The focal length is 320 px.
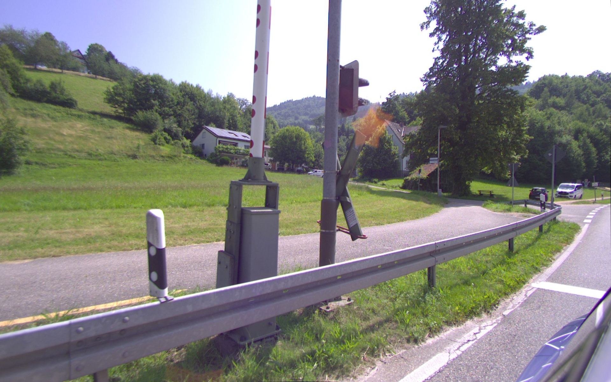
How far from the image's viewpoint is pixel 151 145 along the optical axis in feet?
207

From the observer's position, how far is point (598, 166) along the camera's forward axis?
7387 cm

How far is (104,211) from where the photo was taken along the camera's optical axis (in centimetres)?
925

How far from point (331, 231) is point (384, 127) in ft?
217

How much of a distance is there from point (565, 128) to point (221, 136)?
2950 inches

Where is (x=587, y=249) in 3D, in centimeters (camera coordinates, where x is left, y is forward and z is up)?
(-712, 786, -149)

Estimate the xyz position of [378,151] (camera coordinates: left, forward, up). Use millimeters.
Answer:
(-17031, 69689, 7646)

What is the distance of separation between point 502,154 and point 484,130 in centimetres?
393

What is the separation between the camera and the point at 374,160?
69329 millimetres

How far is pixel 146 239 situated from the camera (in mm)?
6544

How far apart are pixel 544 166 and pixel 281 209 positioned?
262 feet

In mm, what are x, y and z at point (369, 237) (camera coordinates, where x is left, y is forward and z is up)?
(-1686, 7834, -1197)

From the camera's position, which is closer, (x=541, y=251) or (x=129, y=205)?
(x=541, y=251)

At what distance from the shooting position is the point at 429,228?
995 centimetres

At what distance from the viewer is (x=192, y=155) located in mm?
65108

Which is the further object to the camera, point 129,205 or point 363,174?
point 363,174

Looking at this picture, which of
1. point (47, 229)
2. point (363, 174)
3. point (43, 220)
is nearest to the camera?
point (47, 229)

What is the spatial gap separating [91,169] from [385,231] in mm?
48709

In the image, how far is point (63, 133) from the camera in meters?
56.5

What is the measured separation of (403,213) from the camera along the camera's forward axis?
1395 cm

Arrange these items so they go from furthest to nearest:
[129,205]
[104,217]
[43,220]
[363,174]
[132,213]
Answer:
[363,174]
[129,205]
[132,213]
[104,217]
[43,220]

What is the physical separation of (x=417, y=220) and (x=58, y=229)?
11.0 metres
